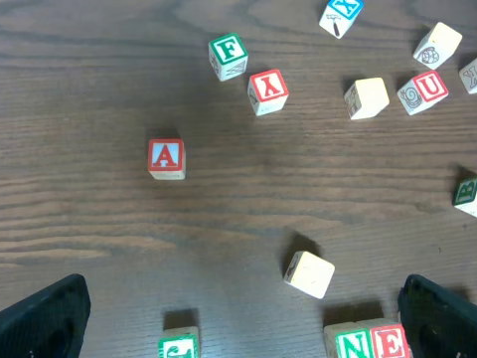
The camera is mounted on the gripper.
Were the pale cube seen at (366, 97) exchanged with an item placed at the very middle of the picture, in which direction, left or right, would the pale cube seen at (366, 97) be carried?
left
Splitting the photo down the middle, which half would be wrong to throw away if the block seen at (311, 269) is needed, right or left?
right
